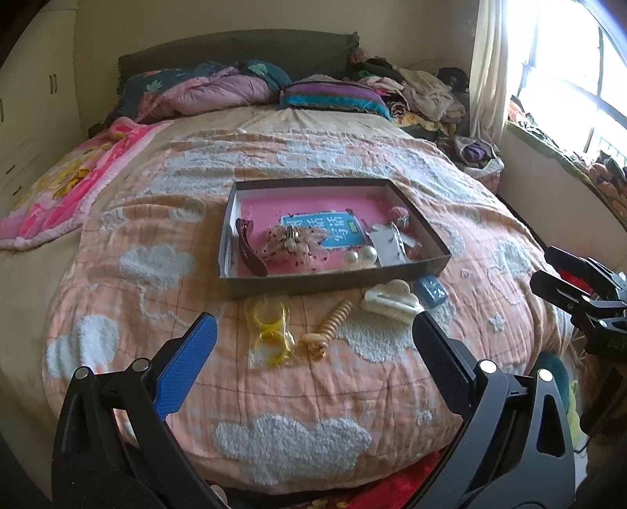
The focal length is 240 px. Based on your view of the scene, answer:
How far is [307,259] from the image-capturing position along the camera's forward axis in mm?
294

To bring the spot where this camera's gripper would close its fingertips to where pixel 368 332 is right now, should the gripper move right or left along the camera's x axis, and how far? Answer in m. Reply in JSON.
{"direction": "right", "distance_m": 0.064}

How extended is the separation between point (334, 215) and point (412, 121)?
1598mm

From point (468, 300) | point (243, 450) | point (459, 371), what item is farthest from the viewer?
point (468, 300)

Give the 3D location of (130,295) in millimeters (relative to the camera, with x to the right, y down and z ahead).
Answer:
(-243, 60, 250)

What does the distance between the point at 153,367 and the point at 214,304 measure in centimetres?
20.8

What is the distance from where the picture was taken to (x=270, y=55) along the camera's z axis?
147.7 cm

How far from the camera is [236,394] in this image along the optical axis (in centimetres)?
19.6

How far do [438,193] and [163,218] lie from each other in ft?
1.92

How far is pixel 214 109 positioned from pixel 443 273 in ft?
4.38

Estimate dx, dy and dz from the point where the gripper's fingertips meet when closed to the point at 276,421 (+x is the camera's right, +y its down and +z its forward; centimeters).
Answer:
(-3.4, 12.7, 5.4)

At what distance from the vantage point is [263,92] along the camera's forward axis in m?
1.13

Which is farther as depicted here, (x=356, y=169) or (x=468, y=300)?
(x=356, y=169)

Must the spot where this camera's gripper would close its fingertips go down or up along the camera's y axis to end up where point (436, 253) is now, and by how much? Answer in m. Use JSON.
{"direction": "up", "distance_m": 0.028}

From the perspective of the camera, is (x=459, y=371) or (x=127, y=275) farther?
(x=127, y=275)

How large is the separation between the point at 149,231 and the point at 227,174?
22.1 cm

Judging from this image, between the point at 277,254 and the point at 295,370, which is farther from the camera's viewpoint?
the point at 277,254

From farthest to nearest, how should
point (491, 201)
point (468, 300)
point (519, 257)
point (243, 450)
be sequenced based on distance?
point (491, 201)
point (519, 257)
point (468, 300)
point (243, 450)

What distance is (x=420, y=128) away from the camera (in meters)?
1.54

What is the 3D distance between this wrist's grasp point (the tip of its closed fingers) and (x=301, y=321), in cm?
13.8

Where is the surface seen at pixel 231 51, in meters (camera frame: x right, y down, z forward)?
(-0.663, -1.619, 1.391)

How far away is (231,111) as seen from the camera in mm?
1093

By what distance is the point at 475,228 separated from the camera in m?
0.42

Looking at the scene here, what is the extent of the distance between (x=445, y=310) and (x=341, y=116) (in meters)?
1.07

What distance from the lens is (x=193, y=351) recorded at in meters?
0.08

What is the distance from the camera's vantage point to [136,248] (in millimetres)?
312

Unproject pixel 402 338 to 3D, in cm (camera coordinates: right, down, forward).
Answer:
(10.4, 10.4, 25.4)
